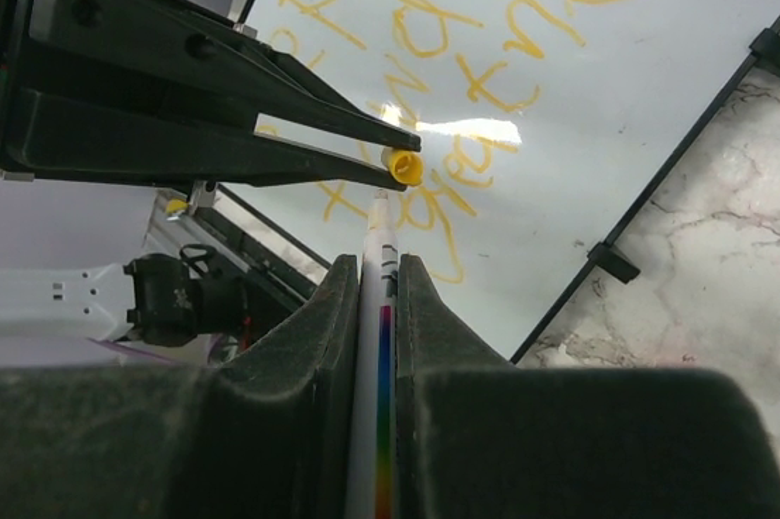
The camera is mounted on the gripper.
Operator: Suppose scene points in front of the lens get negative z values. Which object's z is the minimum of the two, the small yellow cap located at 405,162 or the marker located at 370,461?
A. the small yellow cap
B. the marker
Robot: A.
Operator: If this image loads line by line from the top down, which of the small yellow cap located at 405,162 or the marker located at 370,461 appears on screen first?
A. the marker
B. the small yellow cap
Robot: B.
